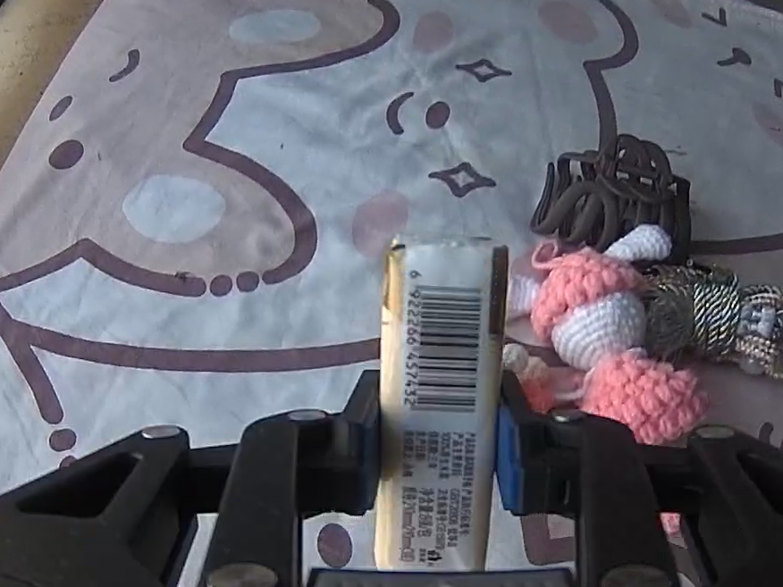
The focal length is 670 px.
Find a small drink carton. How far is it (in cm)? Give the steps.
Pixel: (437, 383)
Edges: (380, 402), (496, 407)
Apparent size = √((496 - 380)² + (407 - 402)²) = 116 px
True size ≈ 2.3 cm
Depth = focal length · true size / apparent size = 670 · 2.3 / 116 = 13.3 cm
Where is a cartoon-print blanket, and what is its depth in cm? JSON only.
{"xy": [264, 133], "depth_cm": 39.2}
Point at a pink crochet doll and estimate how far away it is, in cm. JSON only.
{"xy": [602, 322], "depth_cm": 28.5}
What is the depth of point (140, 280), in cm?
32.8
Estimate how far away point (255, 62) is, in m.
0.430
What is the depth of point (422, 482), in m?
0.128
